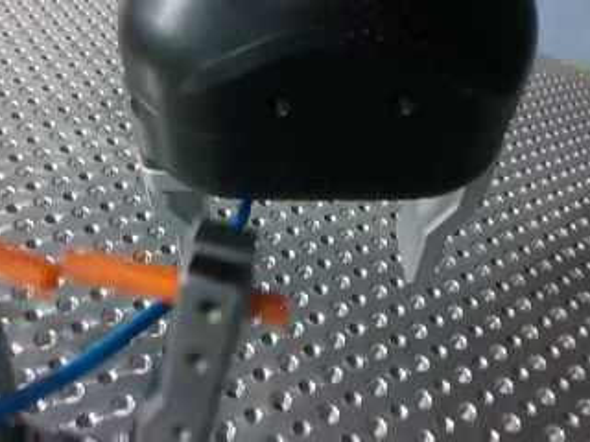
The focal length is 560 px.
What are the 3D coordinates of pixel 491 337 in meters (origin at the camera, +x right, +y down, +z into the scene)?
(0.097, 0.058, 0.285)

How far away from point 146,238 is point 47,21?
0.873 ft

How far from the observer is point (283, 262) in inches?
11.48

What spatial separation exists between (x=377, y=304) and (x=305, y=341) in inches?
1.90

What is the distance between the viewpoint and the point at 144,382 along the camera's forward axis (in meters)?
0.220

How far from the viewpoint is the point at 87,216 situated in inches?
11.17

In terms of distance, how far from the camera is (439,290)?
304 mm

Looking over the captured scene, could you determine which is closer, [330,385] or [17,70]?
[330,385]

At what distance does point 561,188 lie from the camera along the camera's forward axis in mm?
421

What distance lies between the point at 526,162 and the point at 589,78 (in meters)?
0.256

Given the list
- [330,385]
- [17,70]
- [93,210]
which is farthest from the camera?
[17,70]

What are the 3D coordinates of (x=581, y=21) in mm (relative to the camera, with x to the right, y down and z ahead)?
(434, -304, 887)

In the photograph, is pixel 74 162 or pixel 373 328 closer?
pixel 373 328

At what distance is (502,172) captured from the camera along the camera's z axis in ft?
1.381

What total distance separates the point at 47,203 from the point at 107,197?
0.031 meters

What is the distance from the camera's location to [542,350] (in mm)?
287

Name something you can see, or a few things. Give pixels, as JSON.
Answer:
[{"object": "blue cable", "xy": [82, 367]}]

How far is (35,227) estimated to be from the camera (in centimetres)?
27.0
